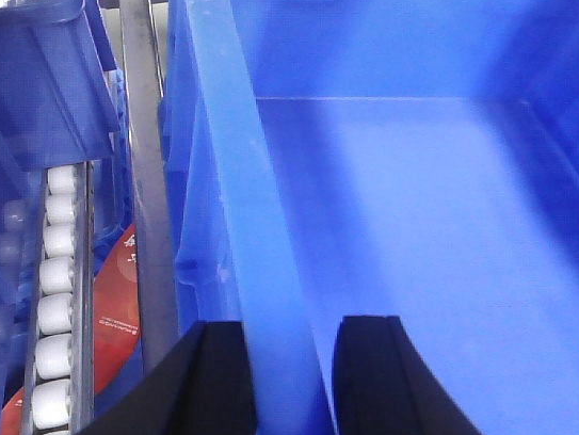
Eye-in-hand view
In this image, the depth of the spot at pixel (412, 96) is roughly forty centimetres.
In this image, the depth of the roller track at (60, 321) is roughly forty-two centimetres.
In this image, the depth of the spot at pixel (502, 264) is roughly thirty-four centimetres.
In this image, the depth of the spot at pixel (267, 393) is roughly eleven centimetres.
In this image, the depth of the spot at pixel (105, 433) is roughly seven centimetres.
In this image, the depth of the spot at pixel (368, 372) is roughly nine centimetres.
